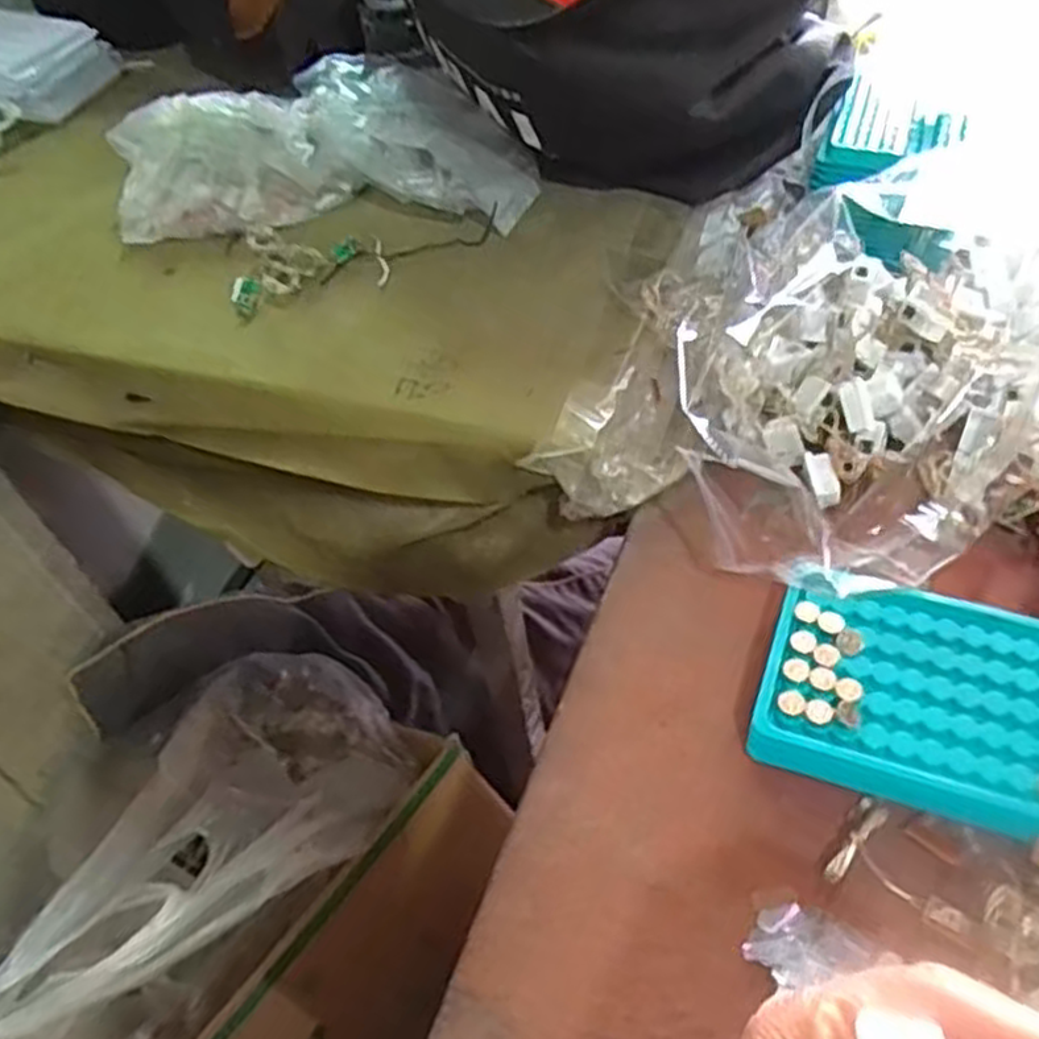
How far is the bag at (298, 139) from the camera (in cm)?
61.7
